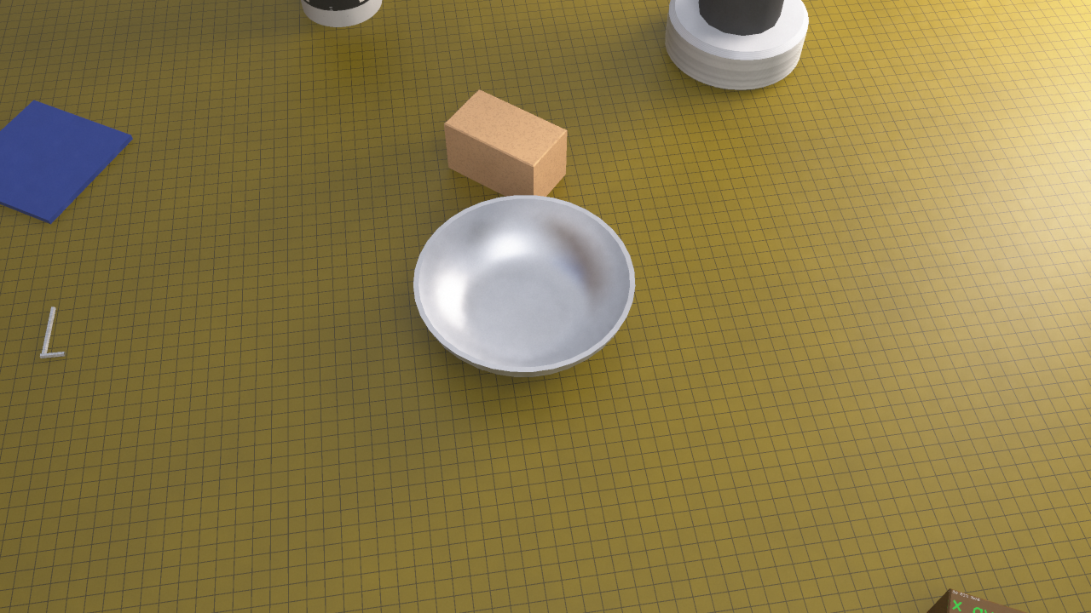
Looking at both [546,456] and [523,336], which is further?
[523,336]

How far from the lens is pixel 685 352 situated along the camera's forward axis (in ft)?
1.912

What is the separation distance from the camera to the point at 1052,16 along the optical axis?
0.761 metres

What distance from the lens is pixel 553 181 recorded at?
0.651 metres

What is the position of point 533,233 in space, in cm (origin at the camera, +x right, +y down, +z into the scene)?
(-0.8, -4.5, 61.4)

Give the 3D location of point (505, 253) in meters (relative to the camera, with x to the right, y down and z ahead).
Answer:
(-0.024, -0.033, 0.614)

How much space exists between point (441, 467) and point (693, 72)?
34.6 centimetres

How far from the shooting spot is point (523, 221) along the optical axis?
612 mm

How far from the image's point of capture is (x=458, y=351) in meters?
0.540

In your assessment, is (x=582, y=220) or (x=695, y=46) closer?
(x=582, y=220)

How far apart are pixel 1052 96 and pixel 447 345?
0.479 meters

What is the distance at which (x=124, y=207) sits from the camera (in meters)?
0.646

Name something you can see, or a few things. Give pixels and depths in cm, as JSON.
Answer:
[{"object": "box", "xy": [505, 147], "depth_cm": 62.1}, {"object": "hex key", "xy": [48, 337], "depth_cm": 58.4}]

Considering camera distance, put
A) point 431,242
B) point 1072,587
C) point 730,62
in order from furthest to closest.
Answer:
point 730,62 → point 431,242 → point 1072,587

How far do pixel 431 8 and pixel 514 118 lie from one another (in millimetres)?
182

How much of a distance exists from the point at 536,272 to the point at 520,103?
15.4 centimetres

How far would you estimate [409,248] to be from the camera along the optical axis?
2.057ft

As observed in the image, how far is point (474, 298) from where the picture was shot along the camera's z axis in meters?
0.600
